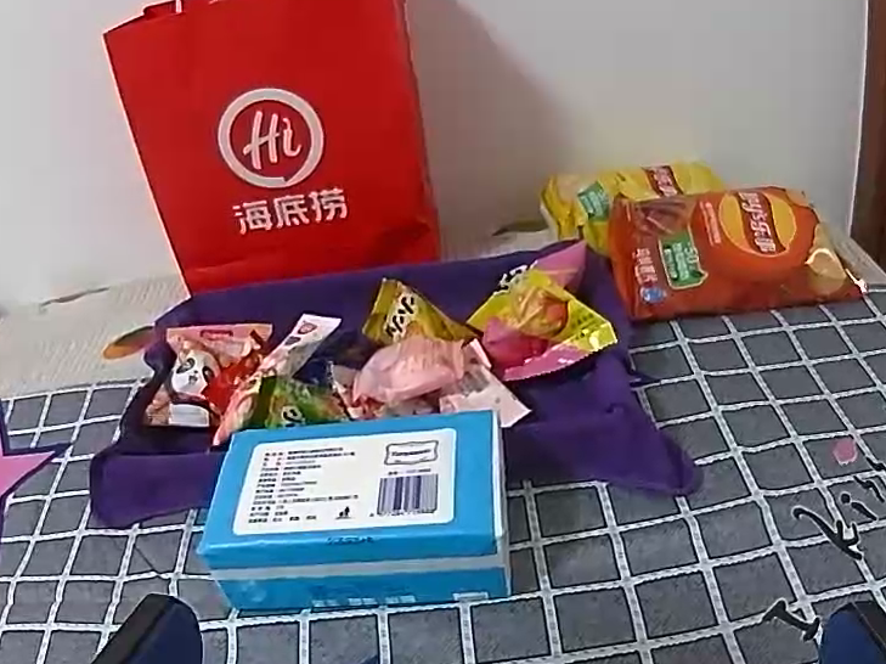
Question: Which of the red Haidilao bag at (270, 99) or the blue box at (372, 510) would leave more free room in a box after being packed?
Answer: the blue box

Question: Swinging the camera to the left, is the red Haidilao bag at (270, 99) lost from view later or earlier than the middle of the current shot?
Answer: later

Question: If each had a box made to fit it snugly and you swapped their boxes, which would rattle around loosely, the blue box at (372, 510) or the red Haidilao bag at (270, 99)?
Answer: the blue box

